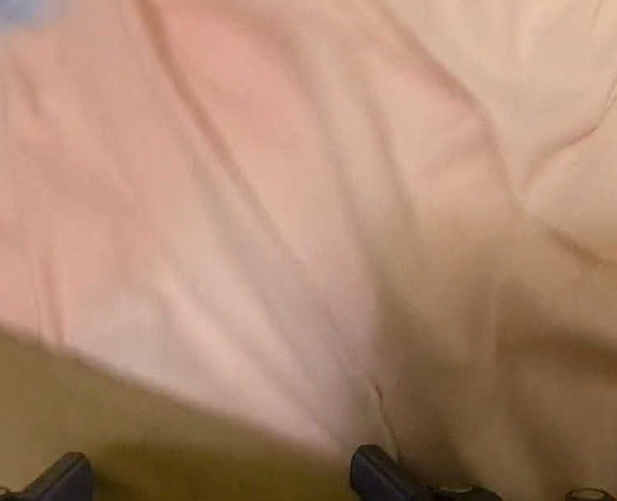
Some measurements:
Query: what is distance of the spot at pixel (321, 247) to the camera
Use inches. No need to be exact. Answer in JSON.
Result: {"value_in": 7}
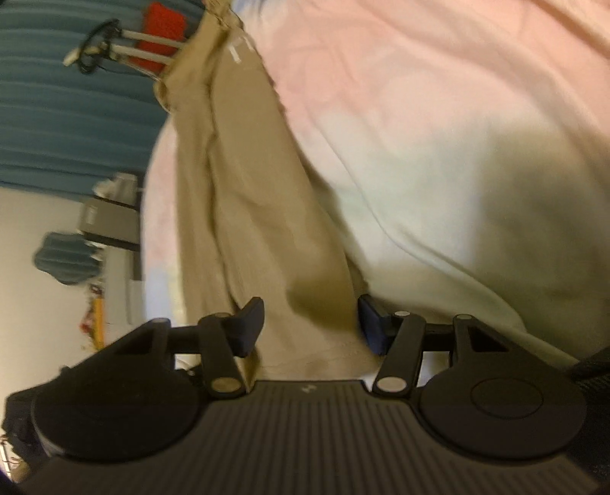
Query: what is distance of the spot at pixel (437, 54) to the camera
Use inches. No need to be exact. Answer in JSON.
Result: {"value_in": 5}
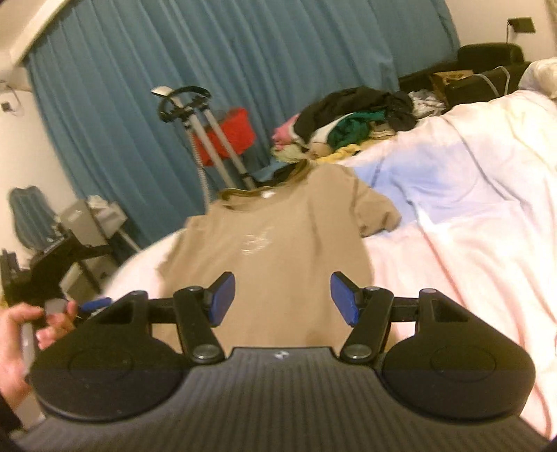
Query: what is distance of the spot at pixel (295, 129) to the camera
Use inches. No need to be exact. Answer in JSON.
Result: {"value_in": 47}
